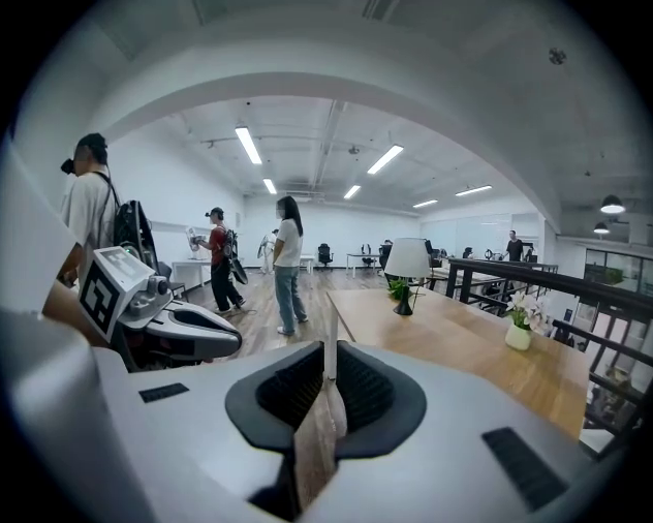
The direct distance between the lamp @ (409, 264) and pixel (275, 345) works out to 1.73 meters.
Between pixel (275, 345) and the lamp @ (409, 264), the one lying at greater depth is pixel (275, 345).
Between pixel (207, 220) and pixel (299, 232), the one that comes first in depth is pixel (299, 232).
Pixel (459, 368) lies at roughly 0.32 meters from the camera.
Of pixel (377, 134) and pixel (316, 219), the more remote from the camera is pixel (316, 219).
